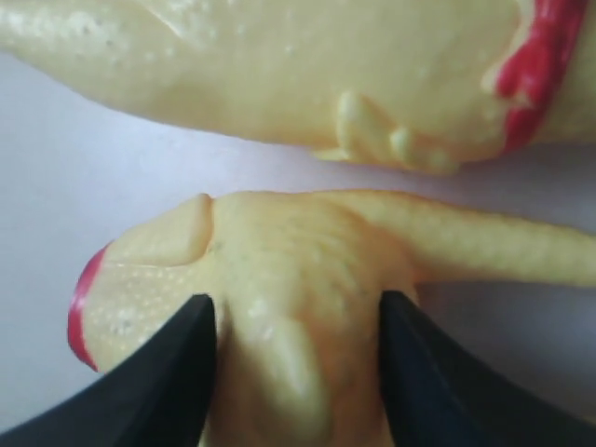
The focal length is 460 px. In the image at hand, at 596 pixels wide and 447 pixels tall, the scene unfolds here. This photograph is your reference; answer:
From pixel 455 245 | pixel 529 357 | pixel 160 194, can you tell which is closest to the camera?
pixel 455 245

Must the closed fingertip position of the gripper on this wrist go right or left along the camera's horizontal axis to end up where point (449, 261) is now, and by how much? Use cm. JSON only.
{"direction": "right", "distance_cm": 4.1}

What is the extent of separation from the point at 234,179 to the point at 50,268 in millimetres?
120

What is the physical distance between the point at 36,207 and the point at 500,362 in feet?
0.75

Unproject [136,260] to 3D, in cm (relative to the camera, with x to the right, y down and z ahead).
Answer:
(-4.9, 1.7, 14.1)

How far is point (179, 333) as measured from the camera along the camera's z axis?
0.308ft

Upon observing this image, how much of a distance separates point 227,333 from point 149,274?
4.3cm

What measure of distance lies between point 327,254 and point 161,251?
5.6 cm

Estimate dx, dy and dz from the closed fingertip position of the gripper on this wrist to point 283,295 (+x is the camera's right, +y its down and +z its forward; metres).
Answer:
(-0.002, -0.012, -0.023)

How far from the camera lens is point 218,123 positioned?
0.13 m

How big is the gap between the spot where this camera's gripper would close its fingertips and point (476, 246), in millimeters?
53

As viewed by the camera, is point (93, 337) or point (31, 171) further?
point (31, 171)

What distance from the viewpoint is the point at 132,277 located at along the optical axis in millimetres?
139

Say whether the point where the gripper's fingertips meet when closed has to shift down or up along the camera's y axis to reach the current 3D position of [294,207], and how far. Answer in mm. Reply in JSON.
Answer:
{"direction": "up", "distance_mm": 31}

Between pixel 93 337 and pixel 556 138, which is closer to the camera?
pixel 556 138

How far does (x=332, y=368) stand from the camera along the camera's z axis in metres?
0.09

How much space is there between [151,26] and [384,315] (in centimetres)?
9.3

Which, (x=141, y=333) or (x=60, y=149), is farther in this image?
(x=60, y=149)

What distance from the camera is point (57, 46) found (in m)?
0.13

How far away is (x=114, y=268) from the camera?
0.15m

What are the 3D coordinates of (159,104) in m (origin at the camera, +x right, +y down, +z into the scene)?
(-0.038, -0.027, 0.127)

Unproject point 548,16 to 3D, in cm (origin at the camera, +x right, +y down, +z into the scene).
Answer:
(5.0, -3.7, 9.2)

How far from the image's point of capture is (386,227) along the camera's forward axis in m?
0.12

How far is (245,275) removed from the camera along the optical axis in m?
0.11

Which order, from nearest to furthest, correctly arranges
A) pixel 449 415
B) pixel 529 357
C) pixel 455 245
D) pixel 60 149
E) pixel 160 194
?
pixel 449 415
pixel 455 245
pixel 529 357
pixel 160 194
pixel 60 149

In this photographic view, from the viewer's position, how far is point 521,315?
0.477 feet
